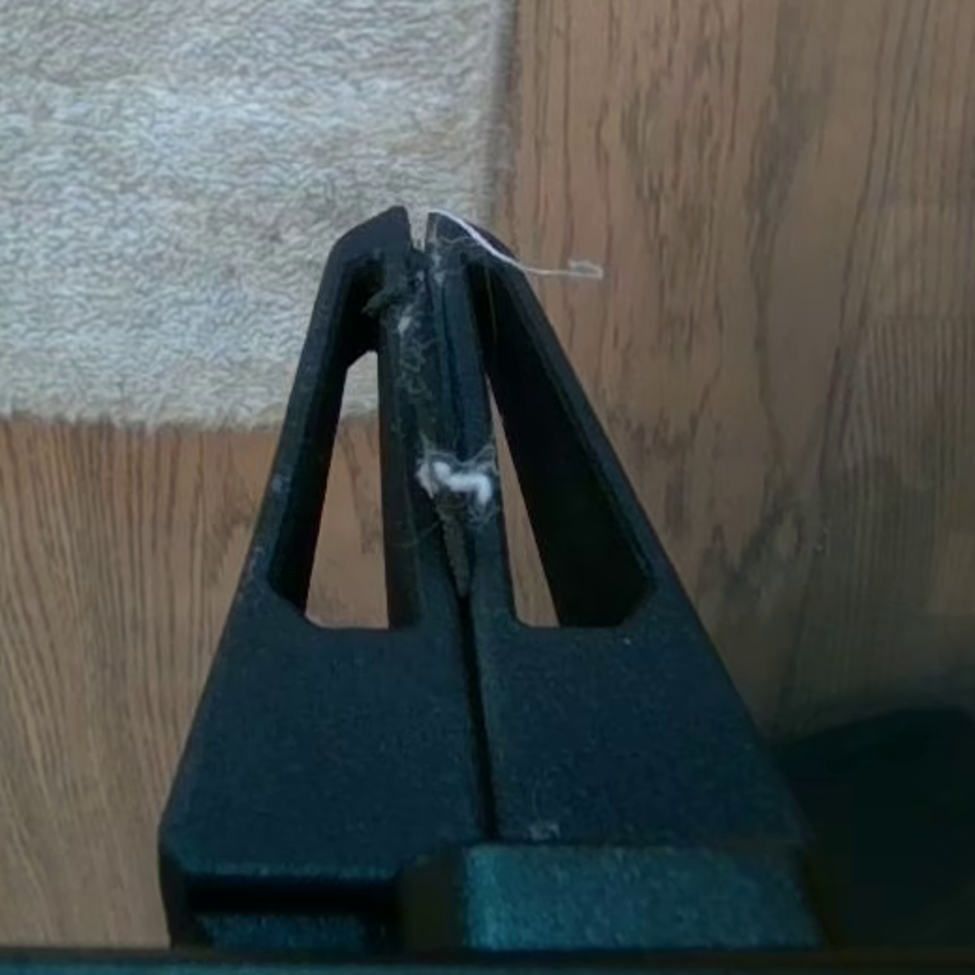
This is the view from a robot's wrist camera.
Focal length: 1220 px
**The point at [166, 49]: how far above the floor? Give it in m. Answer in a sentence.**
Measured up from the floor, the point at [166, 49] is at 0.015m.

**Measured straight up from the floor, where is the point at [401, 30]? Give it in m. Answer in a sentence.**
The point at [401, 30] is 0.015m above the floor.

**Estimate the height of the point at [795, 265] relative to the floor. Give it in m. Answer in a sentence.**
Relative to the floor, the height of the point at [795, 265] is 0.000m.

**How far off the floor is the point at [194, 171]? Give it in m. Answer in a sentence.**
Relative to the floor, the height of the point at [194, 171] is 0.021m.

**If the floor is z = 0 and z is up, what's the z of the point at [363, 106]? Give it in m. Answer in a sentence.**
Relative to the floor, the height of the point at [363, 106] is 0.018m.

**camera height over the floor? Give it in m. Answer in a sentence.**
The lens's height over the floor is 0.429m.

